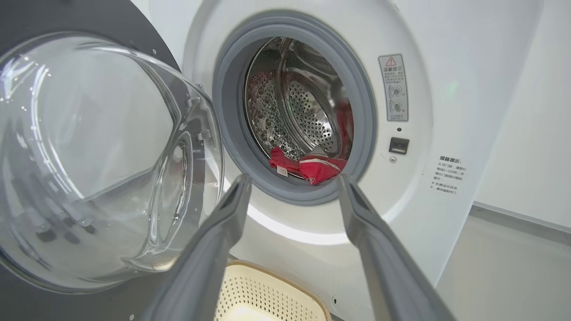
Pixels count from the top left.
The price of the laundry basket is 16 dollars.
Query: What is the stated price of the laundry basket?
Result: 16 dollars
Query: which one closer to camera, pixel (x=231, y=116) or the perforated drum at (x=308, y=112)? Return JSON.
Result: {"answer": "pixel (x=231, y=116)"}
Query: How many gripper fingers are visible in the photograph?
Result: Two gripper fingers are visible.
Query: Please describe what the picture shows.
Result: The picture shows a gripper positioned before an open front-loading washing machine with red fabric inside, while a cream perforated basket sits below.
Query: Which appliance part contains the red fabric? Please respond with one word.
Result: Drum
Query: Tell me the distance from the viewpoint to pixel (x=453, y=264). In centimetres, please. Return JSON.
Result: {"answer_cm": 61.3}
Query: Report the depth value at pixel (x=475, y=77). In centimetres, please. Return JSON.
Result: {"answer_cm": 20.2}
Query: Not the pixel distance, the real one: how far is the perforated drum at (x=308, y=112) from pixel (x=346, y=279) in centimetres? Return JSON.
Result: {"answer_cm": 52.3}
